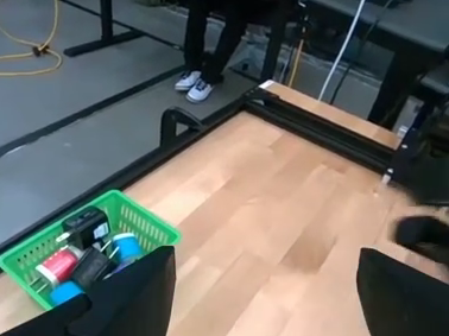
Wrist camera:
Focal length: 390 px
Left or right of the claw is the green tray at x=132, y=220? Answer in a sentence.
To reach the green tray at x=132, y=220, the hand has to go left.
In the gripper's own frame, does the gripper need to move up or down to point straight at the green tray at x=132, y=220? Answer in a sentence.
In the gripper frame, the vertical direction toward the green tray at x=132, y=220 is down.
